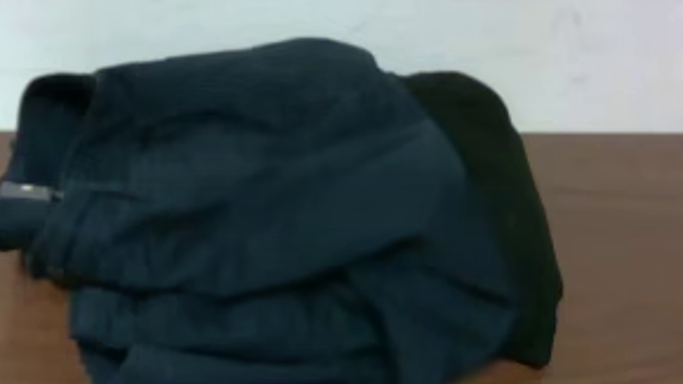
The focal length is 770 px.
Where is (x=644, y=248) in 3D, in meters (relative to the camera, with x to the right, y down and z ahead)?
(0.179, 0.036, 0.516)

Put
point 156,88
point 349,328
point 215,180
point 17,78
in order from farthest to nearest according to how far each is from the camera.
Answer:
point 17,78, point 156,88, point 215,180, point 349,328

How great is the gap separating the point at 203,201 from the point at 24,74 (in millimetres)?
270

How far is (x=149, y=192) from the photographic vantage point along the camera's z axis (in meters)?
0.398

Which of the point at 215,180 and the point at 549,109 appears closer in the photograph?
the point at 215,180

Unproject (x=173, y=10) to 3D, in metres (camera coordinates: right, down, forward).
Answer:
(-0.128, -0.138, 0.573)

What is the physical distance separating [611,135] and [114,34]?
40.4cm

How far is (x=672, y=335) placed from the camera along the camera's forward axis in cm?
43.6

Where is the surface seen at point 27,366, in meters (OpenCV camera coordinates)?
(-0.154, 0.086, 0.351)

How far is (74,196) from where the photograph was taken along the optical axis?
1.221 ft

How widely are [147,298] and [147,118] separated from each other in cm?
16.3

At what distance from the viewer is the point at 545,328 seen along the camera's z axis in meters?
0.389

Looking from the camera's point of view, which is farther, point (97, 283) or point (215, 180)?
point (215, 180)

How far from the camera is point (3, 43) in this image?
562mm

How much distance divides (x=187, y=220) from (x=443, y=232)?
12.4 centimetres

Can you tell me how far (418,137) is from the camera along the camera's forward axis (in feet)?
1.359

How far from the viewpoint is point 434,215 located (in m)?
0.361

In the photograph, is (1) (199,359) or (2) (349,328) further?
(2) (349,328)

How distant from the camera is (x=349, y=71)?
0.518m

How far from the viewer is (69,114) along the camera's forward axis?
18.94 inches

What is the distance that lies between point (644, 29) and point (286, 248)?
15.75 inches

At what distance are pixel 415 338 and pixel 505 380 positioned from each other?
5.8 centimetres

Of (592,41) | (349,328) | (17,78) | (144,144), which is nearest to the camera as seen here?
(349,328)
